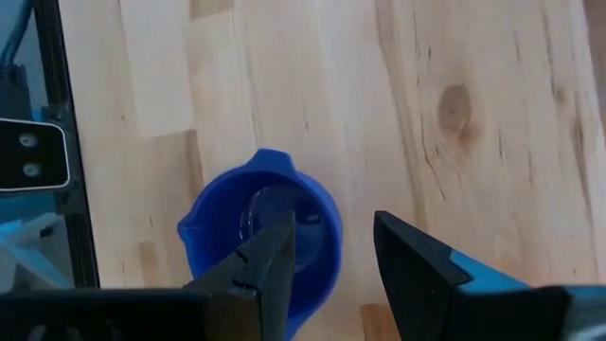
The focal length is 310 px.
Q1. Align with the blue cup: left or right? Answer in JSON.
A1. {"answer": "left"}

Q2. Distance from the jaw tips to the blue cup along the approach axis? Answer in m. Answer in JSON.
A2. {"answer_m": 0.064}

